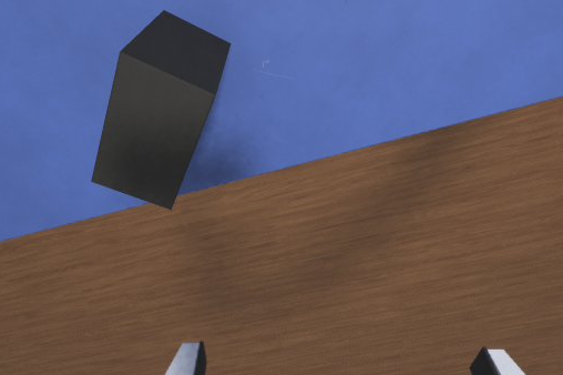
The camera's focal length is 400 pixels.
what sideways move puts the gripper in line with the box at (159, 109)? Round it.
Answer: left by 8cm
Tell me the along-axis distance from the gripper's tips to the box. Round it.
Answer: about 11cm
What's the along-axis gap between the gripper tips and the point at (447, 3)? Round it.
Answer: about 20cm
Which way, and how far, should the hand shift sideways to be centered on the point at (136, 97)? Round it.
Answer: left by 9cm
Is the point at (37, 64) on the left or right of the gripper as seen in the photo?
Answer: left
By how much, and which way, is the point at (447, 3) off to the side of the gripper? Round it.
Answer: right by 8cm
